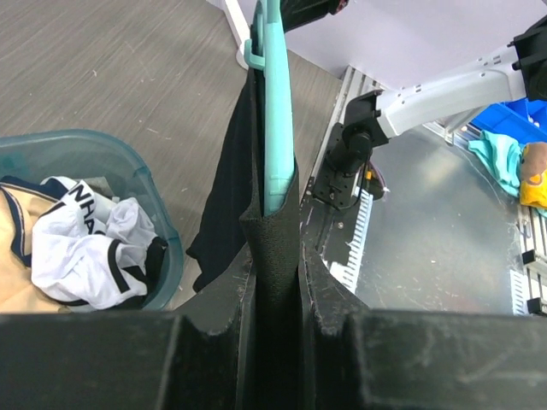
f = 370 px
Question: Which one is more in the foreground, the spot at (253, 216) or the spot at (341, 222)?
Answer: the spot at (253, 216)

